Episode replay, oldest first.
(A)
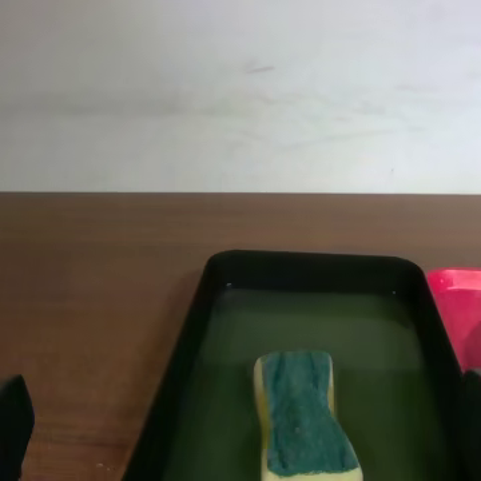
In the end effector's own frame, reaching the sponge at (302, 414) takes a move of 3.3 centimeters right, 13.3 centimeters down and 11.5 centimeters forward.
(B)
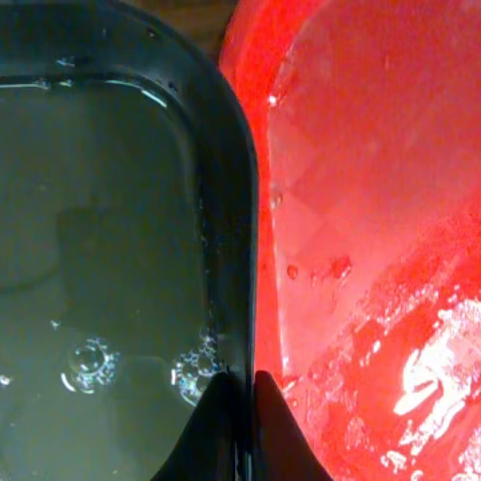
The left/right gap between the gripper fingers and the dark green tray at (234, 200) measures 0.2 centimeters left.
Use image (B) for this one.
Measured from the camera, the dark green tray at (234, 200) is 10.1 centimeters away.
